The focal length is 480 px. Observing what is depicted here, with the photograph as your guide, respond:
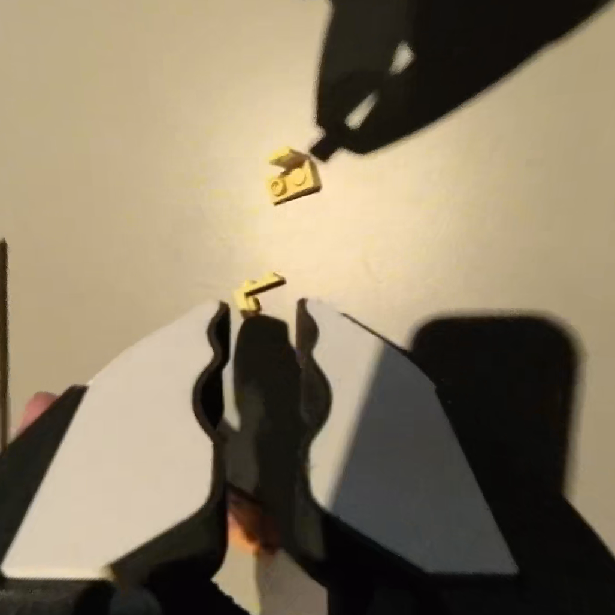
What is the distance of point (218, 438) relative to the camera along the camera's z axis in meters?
0.17

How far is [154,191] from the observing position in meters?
0.17

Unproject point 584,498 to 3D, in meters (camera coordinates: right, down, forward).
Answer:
(0.083, 0.059, 0.150)

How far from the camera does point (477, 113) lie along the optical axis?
0.15 metres

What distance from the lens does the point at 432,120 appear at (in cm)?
15.5

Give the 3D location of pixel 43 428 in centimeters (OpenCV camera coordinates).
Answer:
(-4.6, 2.1, 7.9)

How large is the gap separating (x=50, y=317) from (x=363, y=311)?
12.0 centimetres

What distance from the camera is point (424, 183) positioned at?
156mm

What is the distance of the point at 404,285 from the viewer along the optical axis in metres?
0.16

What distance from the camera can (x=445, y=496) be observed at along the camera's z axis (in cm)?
7.2

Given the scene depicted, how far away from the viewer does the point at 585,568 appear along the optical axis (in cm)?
6.4

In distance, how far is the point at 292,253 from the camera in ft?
0.54

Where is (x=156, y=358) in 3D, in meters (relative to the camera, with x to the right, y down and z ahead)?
(-0.032, 0.011, 0.099)
